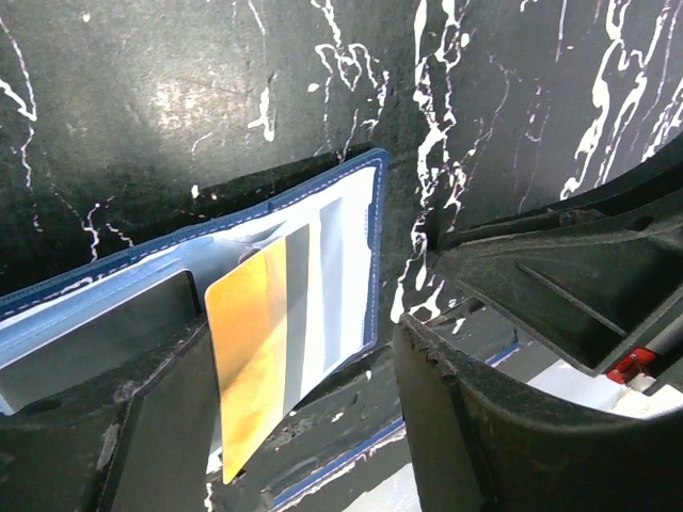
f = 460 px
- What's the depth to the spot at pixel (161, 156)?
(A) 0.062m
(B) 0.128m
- B
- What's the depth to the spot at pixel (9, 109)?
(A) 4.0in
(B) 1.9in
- A
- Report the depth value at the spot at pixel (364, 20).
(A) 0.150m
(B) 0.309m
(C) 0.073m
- A
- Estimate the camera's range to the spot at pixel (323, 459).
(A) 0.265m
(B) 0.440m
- A
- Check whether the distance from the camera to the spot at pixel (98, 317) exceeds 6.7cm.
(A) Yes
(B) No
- A
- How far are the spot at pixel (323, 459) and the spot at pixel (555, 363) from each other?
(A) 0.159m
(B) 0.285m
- B
